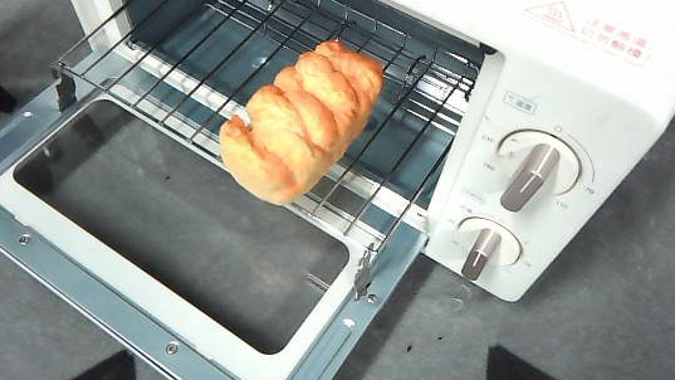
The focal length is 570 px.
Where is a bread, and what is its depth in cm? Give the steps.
Pixel: (309, 113)
Edges: (240, 183), (366, 57)
Apparent size = √((366 - 240)² + (183 - 57)²) = 178 px
Actual size ≈ 10.3 cm
Distance = focal length · actual size / apparent size = 570 · 10.3 / 178 = 33.0 cm
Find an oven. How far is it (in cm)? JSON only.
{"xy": [528, 93], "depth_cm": 22.5}
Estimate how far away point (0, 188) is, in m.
0.384
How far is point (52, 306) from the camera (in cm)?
38.1
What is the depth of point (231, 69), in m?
0.447
